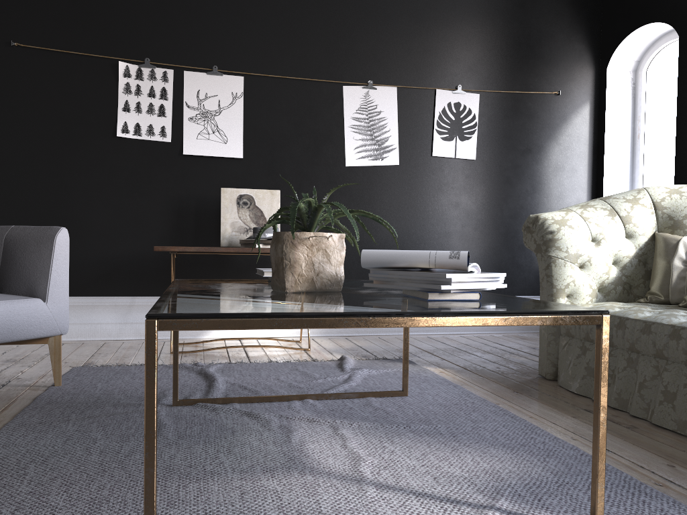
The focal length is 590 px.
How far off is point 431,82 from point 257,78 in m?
1.47

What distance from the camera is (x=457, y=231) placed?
5168 millimetres

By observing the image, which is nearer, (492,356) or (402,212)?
(492,356)

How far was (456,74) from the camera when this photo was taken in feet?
16.8

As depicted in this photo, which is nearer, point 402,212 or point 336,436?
point 336,436

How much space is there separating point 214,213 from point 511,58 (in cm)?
292

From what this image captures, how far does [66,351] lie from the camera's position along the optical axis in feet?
13.1

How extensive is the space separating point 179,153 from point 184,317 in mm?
3639

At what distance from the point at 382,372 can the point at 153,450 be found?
2290 mm

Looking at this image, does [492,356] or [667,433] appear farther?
[492,356]

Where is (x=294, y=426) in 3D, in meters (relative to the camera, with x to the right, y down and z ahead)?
(-0.19, 0.62, 2.35)

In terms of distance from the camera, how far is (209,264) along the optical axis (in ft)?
15.4

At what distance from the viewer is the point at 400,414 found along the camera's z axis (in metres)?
2.55

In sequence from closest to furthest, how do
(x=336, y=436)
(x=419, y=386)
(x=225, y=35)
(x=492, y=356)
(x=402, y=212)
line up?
(x=336, y=436) < (x=419, y=386) < (x=492, y=356) < (x=225, y=35) < (x=402, y=212)

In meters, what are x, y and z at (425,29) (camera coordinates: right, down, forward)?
(0.69, -2.03, 5.03)

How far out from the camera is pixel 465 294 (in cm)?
168

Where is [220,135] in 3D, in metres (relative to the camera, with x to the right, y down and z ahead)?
(-0.96, -1.05, 4.66)

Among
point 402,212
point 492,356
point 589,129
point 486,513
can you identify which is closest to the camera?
point 486,513

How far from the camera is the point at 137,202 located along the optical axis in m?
4.54

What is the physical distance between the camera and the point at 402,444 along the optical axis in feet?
7.03

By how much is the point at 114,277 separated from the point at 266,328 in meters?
3.61

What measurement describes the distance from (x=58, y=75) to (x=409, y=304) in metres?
3.93

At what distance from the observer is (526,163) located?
209 inches
